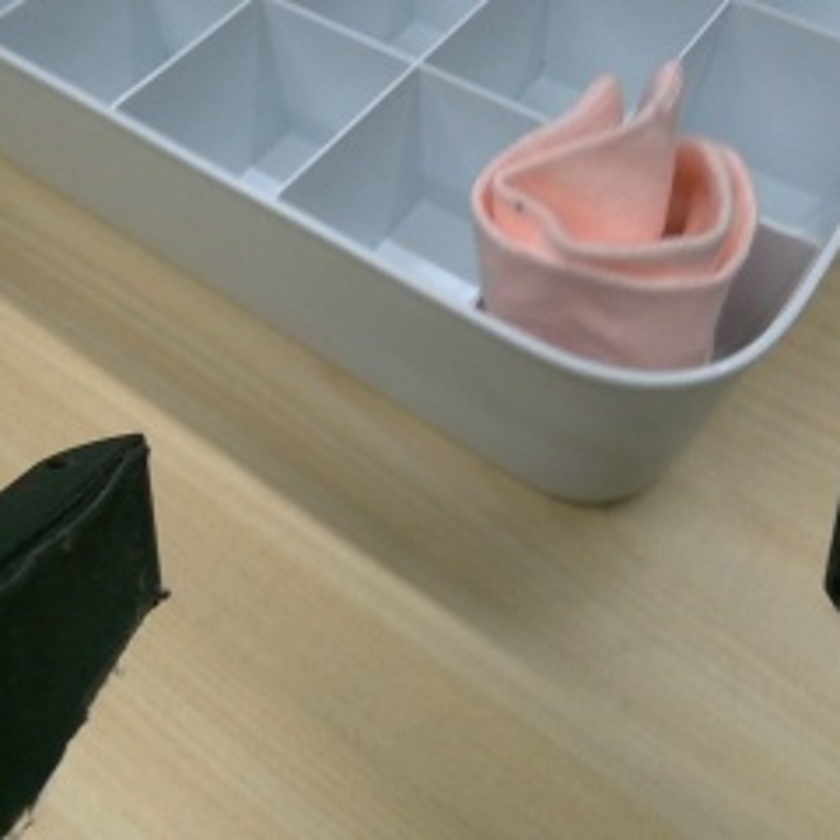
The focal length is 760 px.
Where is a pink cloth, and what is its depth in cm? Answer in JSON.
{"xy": [614, 201], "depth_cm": 18.8}
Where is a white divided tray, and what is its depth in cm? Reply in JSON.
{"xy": [274, 131], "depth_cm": 28.2}
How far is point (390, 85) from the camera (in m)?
0.224
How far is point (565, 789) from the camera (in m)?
0.180
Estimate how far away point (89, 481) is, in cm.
7.7
